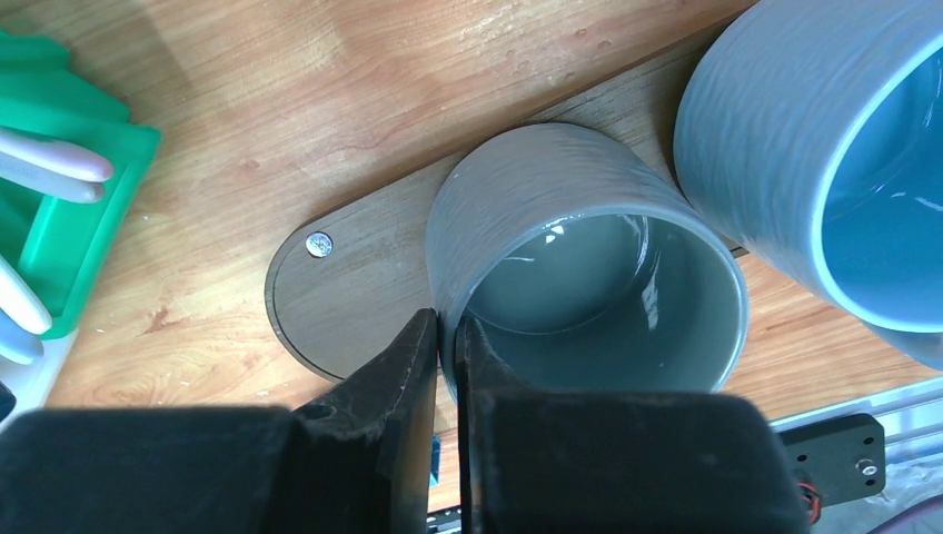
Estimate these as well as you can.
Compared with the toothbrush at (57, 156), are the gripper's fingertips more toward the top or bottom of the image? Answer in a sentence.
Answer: The gripper's fingertips are nearer the bottom of the image than the toothbrush at (57, 156).
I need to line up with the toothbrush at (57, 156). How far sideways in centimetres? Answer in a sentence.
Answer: Seen from the wrist camera, the toothbrush at (57, 156) is offset from the fingertips by 13.5 centimetres left.
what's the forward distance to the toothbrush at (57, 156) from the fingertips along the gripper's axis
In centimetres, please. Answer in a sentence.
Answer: The approach-axis offset between the TCP and the toothbrush at (57, 156) is 5.0 centimetres.
